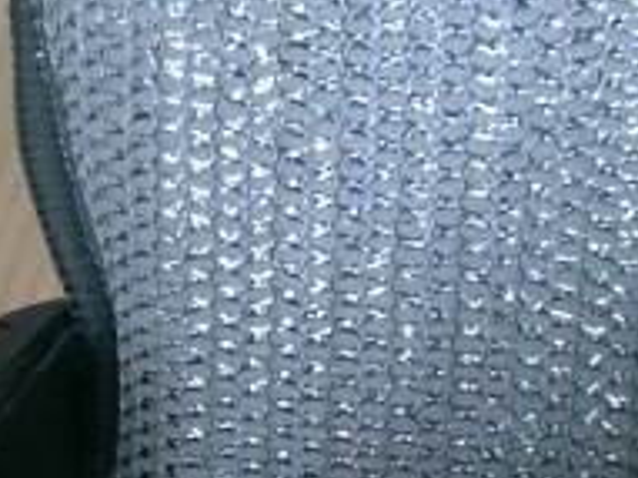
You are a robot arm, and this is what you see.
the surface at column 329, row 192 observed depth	8 cm
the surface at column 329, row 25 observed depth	7 cm
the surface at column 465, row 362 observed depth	8 cm
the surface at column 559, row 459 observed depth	8 cm
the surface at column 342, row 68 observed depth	7 cm
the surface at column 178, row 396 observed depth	8 cm
